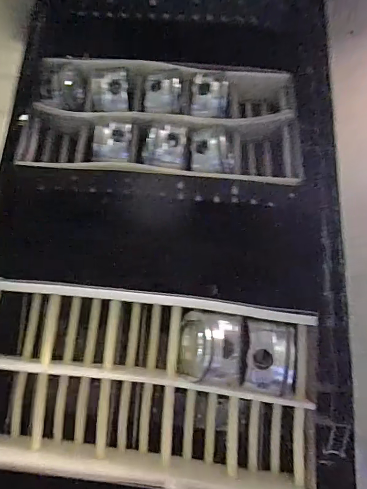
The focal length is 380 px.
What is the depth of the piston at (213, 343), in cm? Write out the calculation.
Edges: (210, 312), (211, 382)
Actual span ≈ 8.7 cm
Span in pixels = √((211 - 210)² + (382 - 312)²) = 70 px
Depth = focal length × actual span / span in pixels = 380 × 8.7 / 70 = 47.2 cm
